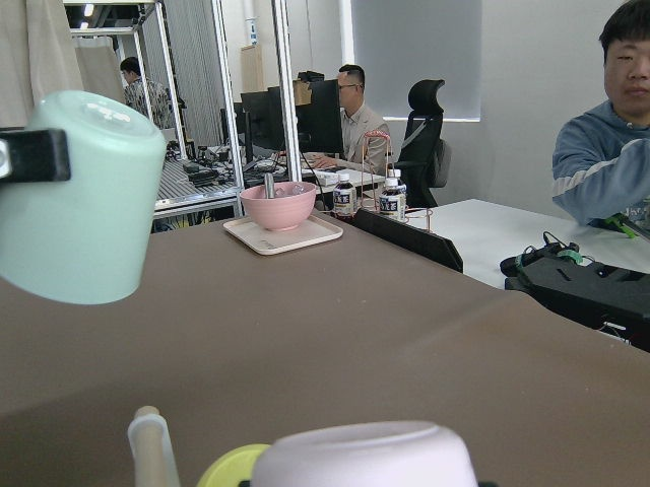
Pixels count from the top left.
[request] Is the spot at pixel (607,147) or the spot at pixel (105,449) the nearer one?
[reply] The spot at pixel (105,449).
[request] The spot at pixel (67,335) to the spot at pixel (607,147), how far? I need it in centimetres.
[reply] Approx. 139.0cm.
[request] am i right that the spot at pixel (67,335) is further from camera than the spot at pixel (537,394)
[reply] Yes.
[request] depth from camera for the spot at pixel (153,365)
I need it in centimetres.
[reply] Approx. 63.7cm.
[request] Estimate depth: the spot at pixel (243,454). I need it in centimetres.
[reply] Approx. 24.1cm.
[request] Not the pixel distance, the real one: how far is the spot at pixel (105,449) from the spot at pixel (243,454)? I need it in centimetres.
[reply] Approx. 32.8cm.
